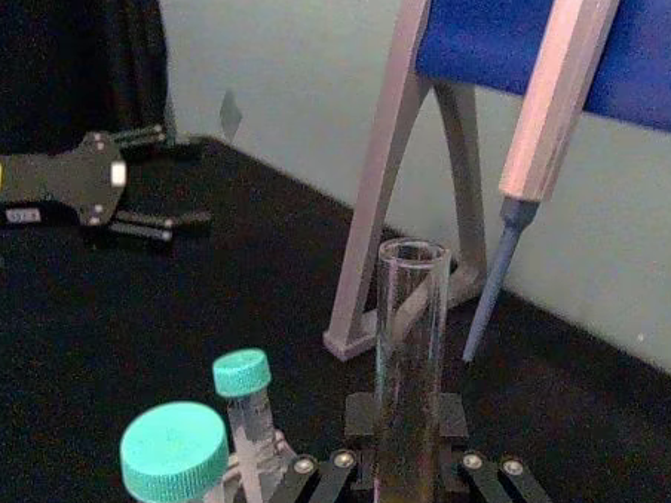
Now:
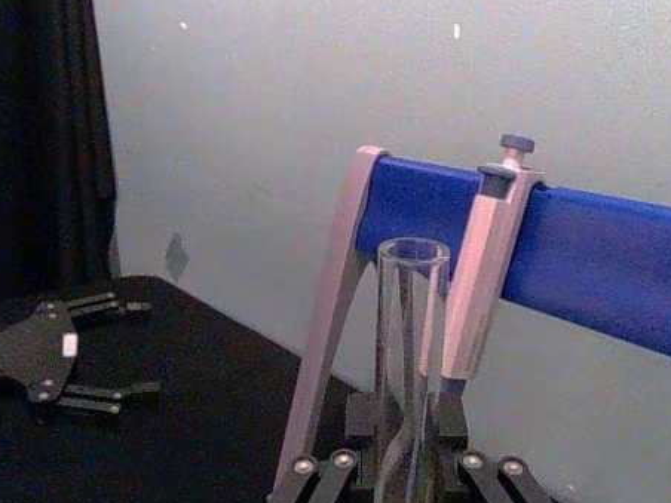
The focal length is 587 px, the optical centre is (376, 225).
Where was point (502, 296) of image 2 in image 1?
[586, 105]
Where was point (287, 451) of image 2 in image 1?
[336, 287]
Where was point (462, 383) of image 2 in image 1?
[534, 206]
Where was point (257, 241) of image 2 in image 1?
[310, 91]
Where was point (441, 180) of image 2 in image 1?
out of view
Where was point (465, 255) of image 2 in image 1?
[544, 59]
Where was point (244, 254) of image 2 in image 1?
[296, 107]
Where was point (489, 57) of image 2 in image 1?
out of view
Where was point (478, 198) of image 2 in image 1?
out of view
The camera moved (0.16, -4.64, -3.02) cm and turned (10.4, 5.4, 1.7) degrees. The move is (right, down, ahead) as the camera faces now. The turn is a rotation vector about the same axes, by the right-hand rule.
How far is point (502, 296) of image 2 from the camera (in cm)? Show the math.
Same point in image 1: (586, 105)
Lens distortion: small
Corrected for the turn = (586, 105) rotated by (-10.4, -5.4, -1.7) degrees = (520, 210)
Shift in y = 210 - 296 = -86 px
Pixels from centre = 210 - 225 = -15 px
Depth = (focal length * move down - pixels from centre * move ahead) / shift = (587 * (-4.64) - (-15) * (-3.02)) / (-86) = (-2723.68 - 45.3) / (-86) = -2768.98 / (-86) = 32.2 cm
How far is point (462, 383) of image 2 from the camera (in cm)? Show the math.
Same point in image 1: (534, 206)
Lens distortion: small
Corrected for the turn = (534, 206) rotated by (-10.4, -5.4, -1.7) degrees = (478, 309)
Shift in y = 309 - 383 = -74 px
Pixels from centre = 309 - 225 = 84 px
Depth = (focal length * move down - pixels from centre * move ahead) / shift = (587 * (-4.64) - 84 * (-3.02)) / (-74) = (-2723.68 - (-253.68)) / (-74) = -2470 / (-74) = 33.4 cm
